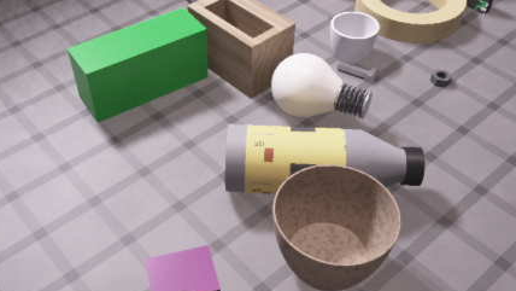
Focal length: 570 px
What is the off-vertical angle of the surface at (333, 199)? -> 16°
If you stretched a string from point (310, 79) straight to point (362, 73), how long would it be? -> 0.09 meters
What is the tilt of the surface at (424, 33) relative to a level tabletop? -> 90°
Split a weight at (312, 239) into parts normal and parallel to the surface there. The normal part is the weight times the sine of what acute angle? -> 90°
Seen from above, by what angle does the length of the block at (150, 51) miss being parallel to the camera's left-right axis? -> 35°
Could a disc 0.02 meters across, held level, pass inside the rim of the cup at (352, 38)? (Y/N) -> Y
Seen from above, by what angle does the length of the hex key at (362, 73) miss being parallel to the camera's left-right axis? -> 30°
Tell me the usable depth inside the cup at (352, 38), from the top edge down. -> 0.03 meters
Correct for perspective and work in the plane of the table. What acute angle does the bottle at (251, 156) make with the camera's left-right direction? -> 2°
